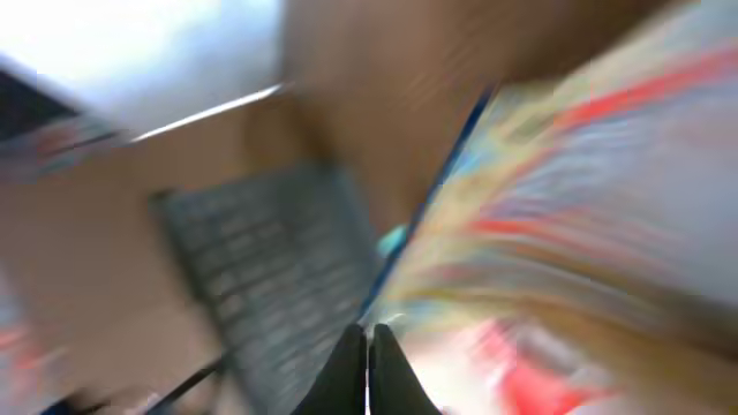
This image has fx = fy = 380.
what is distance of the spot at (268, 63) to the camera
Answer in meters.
0.746 meters.
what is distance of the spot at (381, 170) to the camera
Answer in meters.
0.444 meters.
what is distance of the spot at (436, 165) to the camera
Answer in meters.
0.312 meters.
